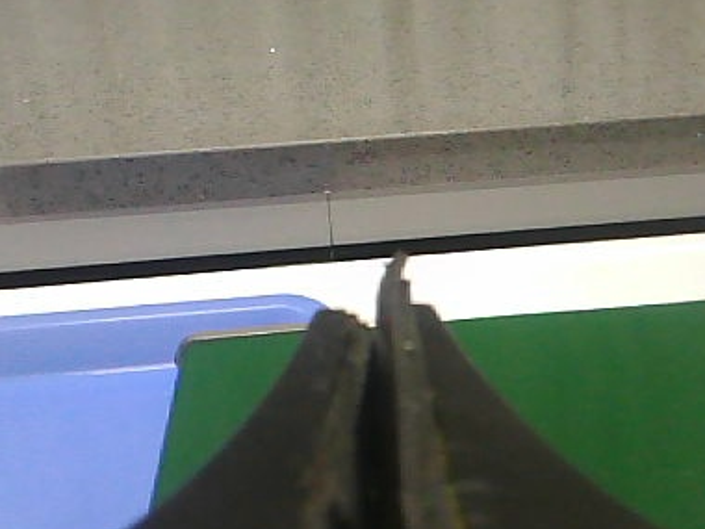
(1) Let me know the depth of point <260, 435>. Report lengths in centimeters. A rough figure will do. Digits only.
Solution: 9
(2) How far apart, point to point, are point <392, 169> and point <637, 127> (centimeters)? A rough figure will do. Digits only.
Solution: 16
(3) How far is point <555, 199> from where the picture was taken (centimeters)? A rough figure will do. Digits only.
Solution: 63
(4) If you measured from the camera, would point <43, 312> or point <101, 116> be closer?
Solution: point <43, 312>
(5) What's the length of the vector from point <43, 312> to point <555, 199> (centimeters)? A rough figure will do. Digits only.
Solution: 34
(6) Point <138, 179> closer than 32 cm to the lens?
Solution: No
(7) Tell me how far into the scene point <637, 127> sits, measured from the camera. Report lengths in centimeters. A rough figure will do. Digits only.
Solution: 59
(8) Is point <392, 169> less than 100 cm out from the lens?
Solution: Yes
